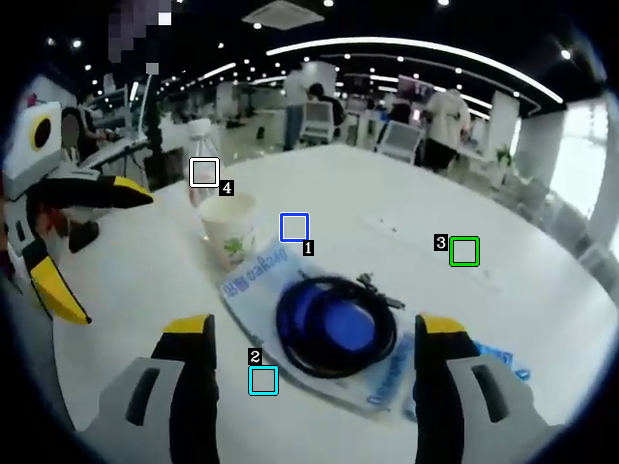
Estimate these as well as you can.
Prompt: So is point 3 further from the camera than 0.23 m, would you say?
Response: Yes.

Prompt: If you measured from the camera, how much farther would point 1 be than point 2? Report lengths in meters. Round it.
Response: 0.19 m.

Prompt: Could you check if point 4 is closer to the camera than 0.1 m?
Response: No.

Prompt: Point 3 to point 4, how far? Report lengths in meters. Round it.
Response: 0.44 m.

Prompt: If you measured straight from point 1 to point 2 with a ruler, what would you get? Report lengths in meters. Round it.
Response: 0.23 m.

